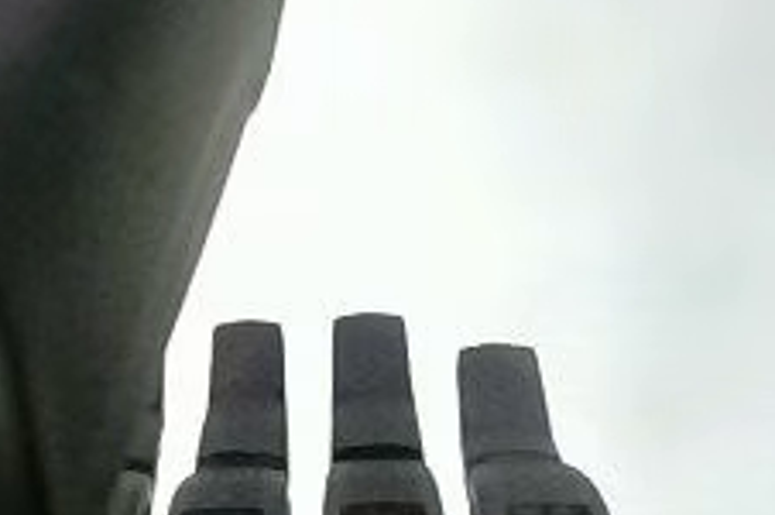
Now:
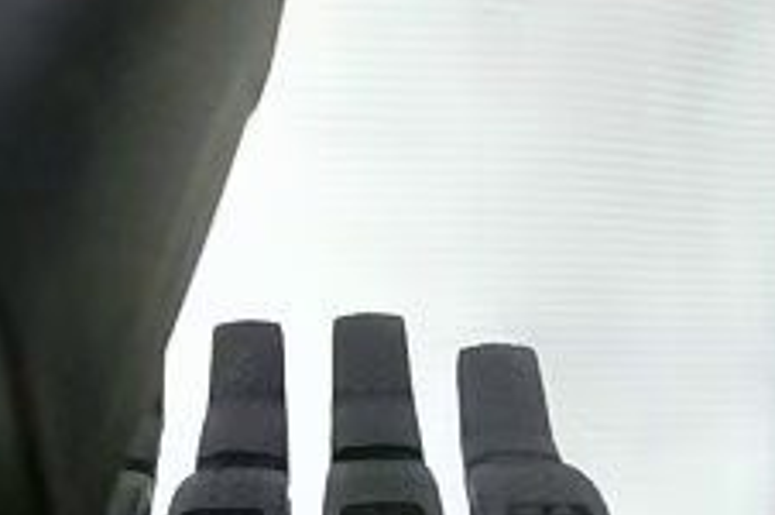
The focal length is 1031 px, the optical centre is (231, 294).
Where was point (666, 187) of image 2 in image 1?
out of view
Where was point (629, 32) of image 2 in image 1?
out of view
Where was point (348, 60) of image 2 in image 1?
[441, 2]
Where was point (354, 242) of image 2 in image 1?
[446, 195]
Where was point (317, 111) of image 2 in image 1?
[407, 57]
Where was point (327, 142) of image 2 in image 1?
[418, 90]
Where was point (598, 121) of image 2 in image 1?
[707, 65]
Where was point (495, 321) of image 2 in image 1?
[595, 276]
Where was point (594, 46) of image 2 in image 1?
out of view
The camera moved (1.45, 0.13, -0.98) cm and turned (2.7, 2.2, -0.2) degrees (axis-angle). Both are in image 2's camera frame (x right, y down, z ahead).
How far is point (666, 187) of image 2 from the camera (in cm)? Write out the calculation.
Match in image 1: out of view, so can't triangulate
Estimated depth ≈ 33.7 cm
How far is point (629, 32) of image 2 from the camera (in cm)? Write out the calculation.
Match in image 1: out of view, so can't triangulate
Estimated depth ≈ 33.1 cm
